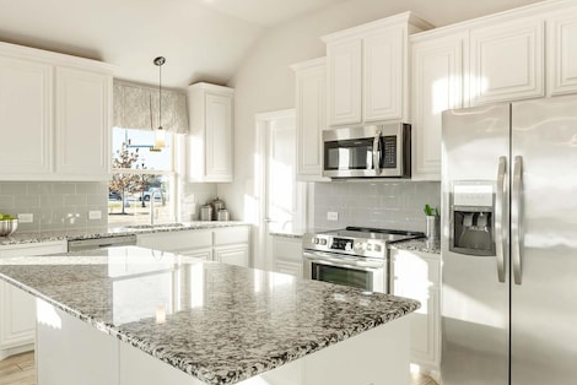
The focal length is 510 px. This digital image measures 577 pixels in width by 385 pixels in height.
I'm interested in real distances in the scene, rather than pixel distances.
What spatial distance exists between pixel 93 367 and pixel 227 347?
1.22 m

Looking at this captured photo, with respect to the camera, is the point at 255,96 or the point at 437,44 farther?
the point at 255,96

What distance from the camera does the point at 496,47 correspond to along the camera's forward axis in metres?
3.33

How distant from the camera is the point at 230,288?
2054 mm

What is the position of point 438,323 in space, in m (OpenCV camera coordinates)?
(1.01, 0.87, 3.35)

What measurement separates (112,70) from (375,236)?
286 centimetres

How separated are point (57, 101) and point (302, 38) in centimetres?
236

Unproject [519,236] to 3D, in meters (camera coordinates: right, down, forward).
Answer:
(1.23, 0.23, 2.68)

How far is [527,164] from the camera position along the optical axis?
8.77 feet

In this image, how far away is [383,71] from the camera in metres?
3.91

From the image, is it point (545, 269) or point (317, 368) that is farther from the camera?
point (545, 269)

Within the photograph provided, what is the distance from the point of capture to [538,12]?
313 cm

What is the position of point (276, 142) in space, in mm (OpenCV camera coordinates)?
(-125, -533, 5506)

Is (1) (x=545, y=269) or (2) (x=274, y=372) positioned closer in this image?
(2) (x=274, y=372)

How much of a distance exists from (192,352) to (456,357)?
220 cm

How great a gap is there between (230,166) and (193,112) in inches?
28.5

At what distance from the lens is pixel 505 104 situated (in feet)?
9.15

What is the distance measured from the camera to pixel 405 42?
378 cm

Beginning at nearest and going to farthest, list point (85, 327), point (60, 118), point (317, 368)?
point (317, 368)
point (85, 327)
point (60, 118)

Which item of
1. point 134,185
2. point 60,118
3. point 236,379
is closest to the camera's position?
point 236,379

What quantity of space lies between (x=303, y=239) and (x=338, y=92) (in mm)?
1243

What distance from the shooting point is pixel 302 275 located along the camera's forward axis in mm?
4293

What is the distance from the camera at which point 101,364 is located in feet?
7.17
